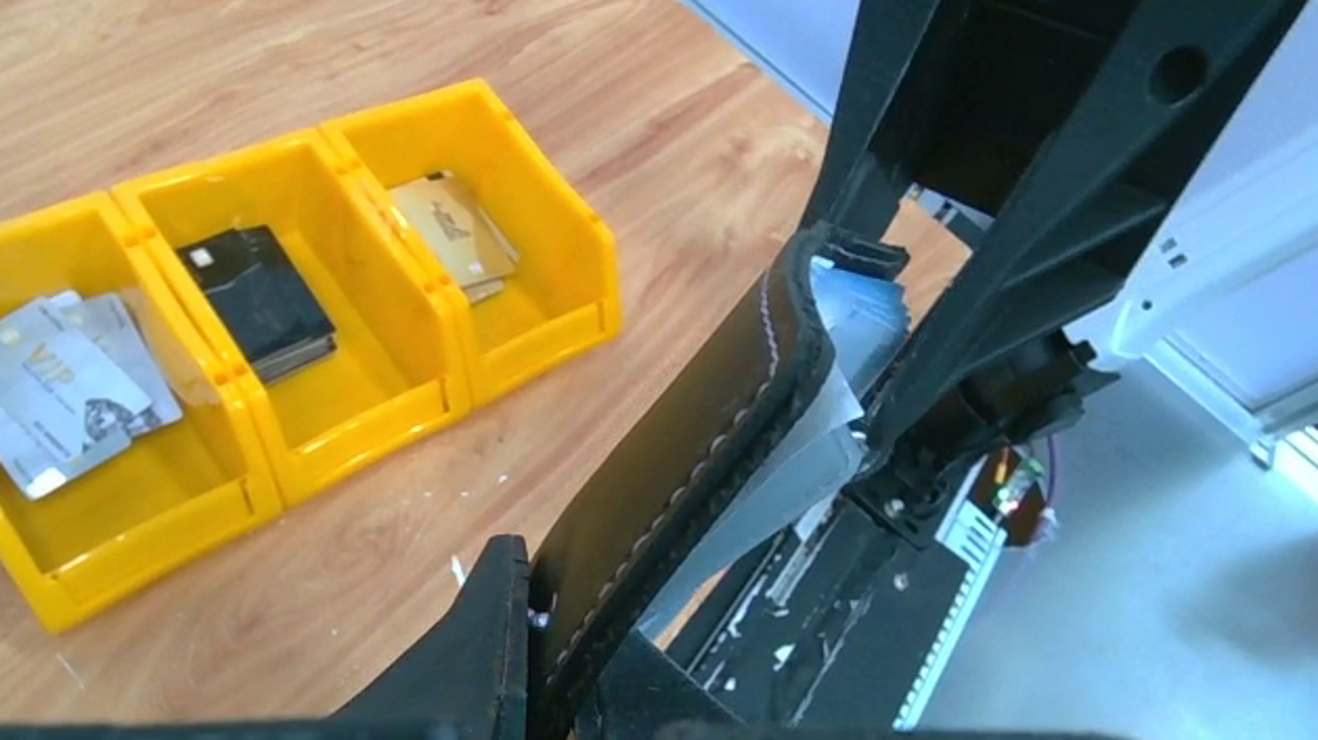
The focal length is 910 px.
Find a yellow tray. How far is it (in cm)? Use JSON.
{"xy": [262, 443], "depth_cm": 43.9}
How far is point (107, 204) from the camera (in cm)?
44.8
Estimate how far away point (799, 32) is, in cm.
86.2
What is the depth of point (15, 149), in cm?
53.3
